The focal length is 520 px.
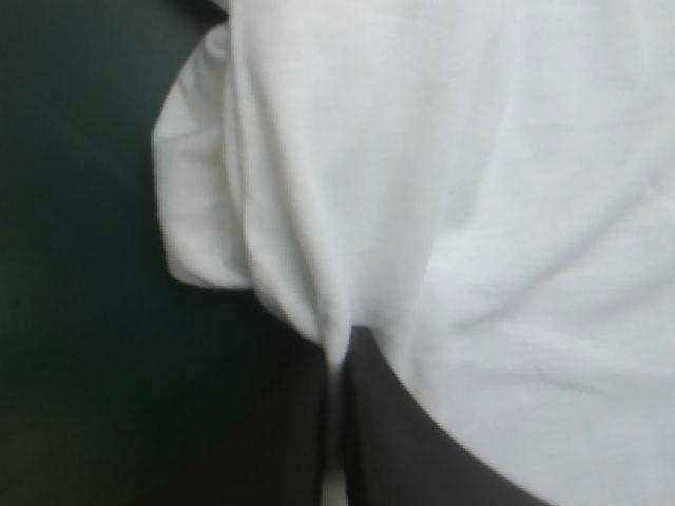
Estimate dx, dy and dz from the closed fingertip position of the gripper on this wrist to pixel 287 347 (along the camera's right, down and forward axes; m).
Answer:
(-0.013, -0.002, 0.008)

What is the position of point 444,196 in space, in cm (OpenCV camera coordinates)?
(2.7, -0.7, 12.7)

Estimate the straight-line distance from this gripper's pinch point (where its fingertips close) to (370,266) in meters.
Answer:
0.024

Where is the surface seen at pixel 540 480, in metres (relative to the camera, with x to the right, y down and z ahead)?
(0.056, 0.069, 0.143)

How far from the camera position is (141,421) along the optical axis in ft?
0.400

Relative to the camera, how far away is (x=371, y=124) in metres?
0.122

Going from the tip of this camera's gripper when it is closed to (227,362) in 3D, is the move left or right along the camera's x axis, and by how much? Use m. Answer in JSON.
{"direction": "left", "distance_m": 0.027}

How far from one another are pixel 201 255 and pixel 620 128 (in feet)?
0.374

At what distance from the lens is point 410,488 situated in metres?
0.061

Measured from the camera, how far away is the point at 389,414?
80 mm

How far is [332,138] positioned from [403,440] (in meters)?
0.069

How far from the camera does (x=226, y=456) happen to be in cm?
6.9

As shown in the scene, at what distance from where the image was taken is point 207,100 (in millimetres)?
116

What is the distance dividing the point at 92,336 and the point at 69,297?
0.010 m

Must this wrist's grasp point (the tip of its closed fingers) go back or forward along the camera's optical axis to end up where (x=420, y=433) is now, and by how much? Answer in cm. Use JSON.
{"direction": "back", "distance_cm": 4.5}

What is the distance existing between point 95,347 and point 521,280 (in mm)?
103

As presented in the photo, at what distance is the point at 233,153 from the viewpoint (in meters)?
0.114

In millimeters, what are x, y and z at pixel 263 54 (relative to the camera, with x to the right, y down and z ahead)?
(-15, -38, 114)

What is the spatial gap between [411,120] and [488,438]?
85 millimetres

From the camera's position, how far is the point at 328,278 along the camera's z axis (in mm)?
115

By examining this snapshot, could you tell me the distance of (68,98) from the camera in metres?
0.112
